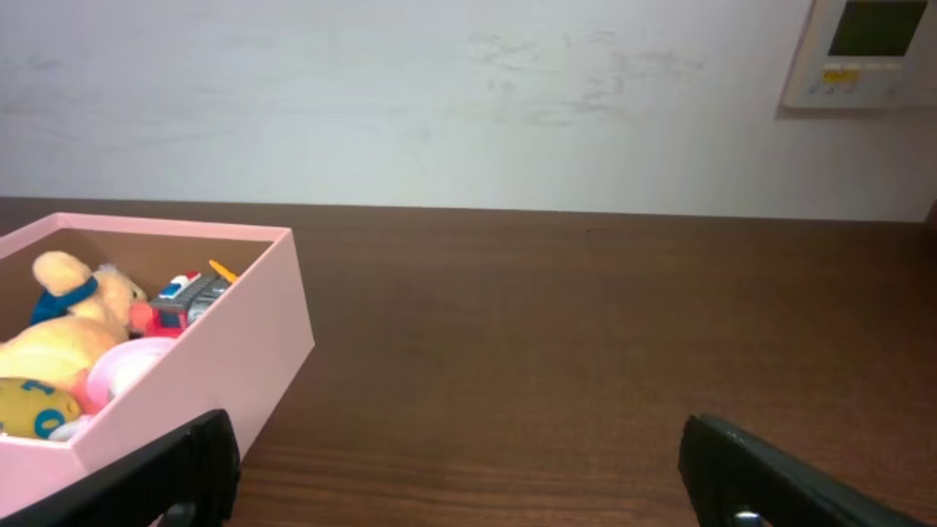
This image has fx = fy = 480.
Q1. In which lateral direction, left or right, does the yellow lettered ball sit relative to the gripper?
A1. left

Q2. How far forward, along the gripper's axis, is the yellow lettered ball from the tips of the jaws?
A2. approx. 11.8 cm

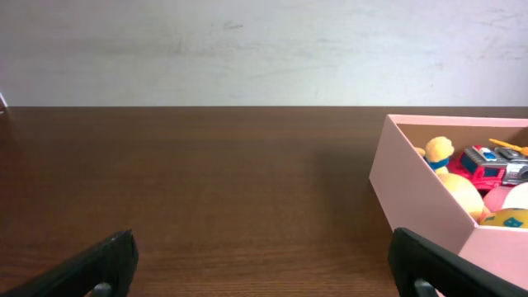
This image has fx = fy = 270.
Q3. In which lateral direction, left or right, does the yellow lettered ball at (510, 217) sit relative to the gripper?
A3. right

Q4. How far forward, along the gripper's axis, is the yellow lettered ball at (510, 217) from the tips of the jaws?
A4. approx. 12.6 cm

